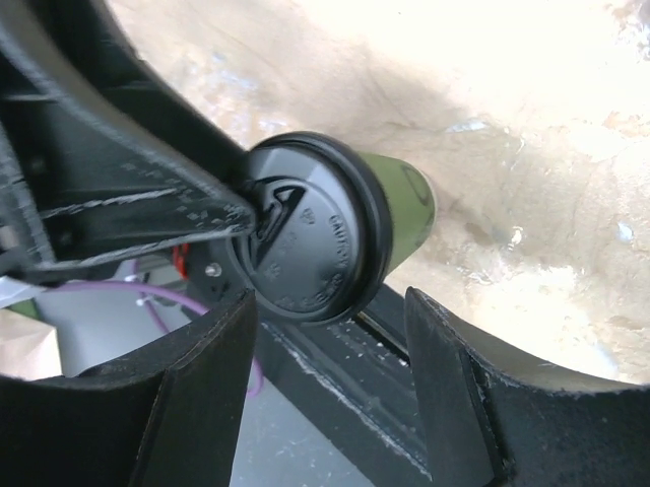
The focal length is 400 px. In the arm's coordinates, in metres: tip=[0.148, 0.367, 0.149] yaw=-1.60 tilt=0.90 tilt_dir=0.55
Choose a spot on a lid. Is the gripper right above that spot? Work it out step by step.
Lid: pixel (311, 238)
Spot straight below the gripper: (346, 291)
Error right in the image ≈ -0.017 m
Error up in the image ≈ 0.020 m
Image right, in the arm's axes = (cos(yaw), sin(yaw)) = (cos(-1.60), sin(-1.60)) = (-0.029, -1.000)
Image up, in the arm's axes = (-sin(yaw), cos(yaw)) = (1.000, -0.029)
Move = error right × image right + error up × image up = -0.017 × (-0.029, -1.000) + 0.020 × (1.000, -0.029) = (0.020, 0.016) m
New position = tip + move = (0.148, 0.367) + (0.020, 0.016) = (0.168, 0.383) m
Length of the move = √(0.020² + 0.016²) = 0.026 m
Lined up (within 0.02 m)? 0.026 ≥ 0.02, so no
